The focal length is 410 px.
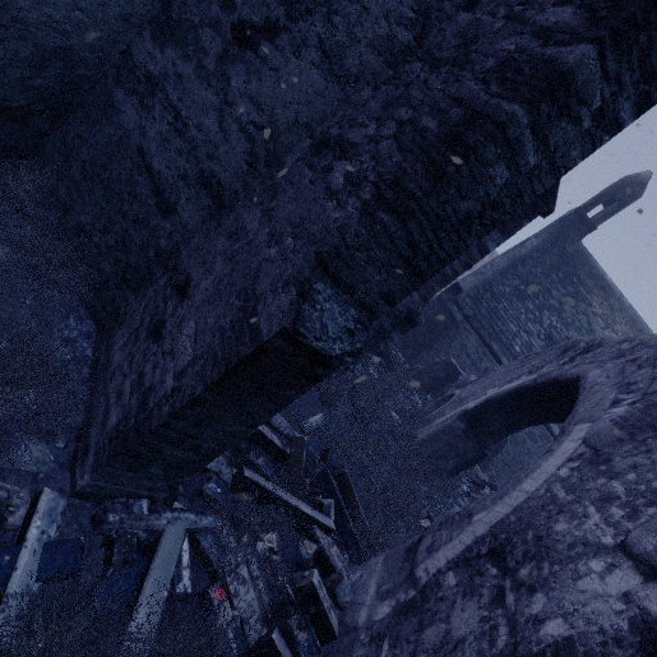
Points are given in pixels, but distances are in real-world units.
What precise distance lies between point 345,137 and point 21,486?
3190 millimetres

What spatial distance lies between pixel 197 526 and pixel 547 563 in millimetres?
2674

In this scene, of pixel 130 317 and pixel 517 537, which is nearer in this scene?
pixel 517 537

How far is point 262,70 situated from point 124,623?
13.8ft

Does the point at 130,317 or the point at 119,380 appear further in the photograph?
the point at 130,317

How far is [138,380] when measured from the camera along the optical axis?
10.3ft

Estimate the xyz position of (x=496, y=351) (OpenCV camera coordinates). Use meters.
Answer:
(6.13, 0.78, 14.74)

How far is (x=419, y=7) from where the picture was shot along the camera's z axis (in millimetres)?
2970

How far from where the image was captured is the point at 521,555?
10.3 ft

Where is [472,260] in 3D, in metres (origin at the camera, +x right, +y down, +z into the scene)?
(2.52, -1.20, 6.99)

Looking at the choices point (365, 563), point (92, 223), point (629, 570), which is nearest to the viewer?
point (629, 570)

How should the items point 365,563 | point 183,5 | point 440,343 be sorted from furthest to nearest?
point 440,343 > point 365,563 > point 183,5

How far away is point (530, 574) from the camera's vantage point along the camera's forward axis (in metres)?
2.90

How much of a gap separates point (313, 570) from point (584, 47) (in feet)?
14.1

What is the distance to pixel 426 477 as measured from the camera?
8836 mm

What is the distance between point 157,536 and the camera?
324cm

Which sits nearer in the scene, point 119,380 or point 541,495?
point 119,380

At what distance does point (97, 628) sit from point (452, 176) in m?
3.40

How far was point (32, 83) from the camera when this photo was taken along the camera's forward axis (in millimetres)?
3537

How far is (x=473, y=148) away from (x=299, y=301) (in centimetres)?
131

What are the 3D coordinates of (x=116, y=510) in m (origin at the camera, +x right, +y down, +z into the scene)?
(-1.51, 1.29, 3.06)

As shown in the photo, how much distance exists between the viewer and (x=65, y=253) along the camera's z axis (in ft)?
12.4

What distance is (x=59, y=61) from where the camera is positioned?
350 cm
